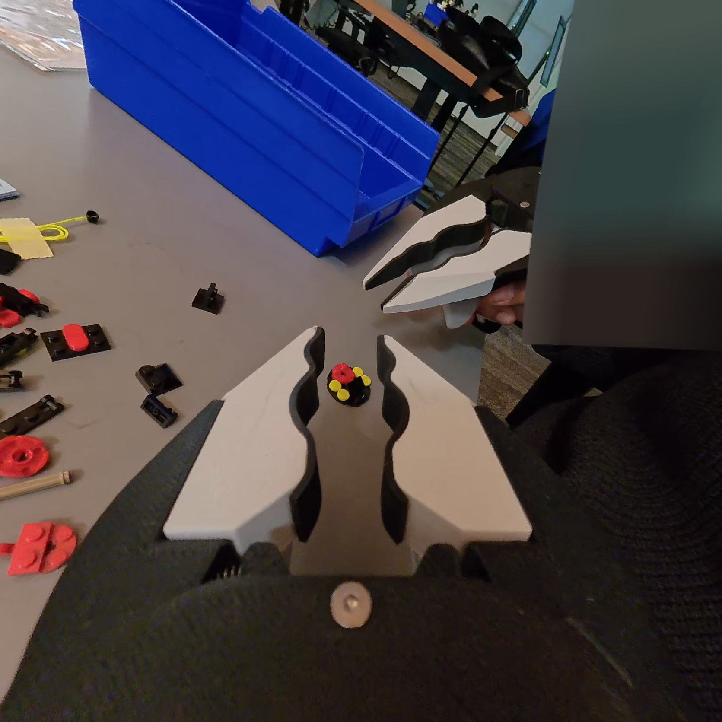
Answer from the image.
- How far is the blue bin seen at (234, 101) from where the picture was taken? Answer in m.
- 0.267 metres
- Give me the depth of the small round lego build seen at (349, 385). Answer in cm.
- 23.6 centimetres
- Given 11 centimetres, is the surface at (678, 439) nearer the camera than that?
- No
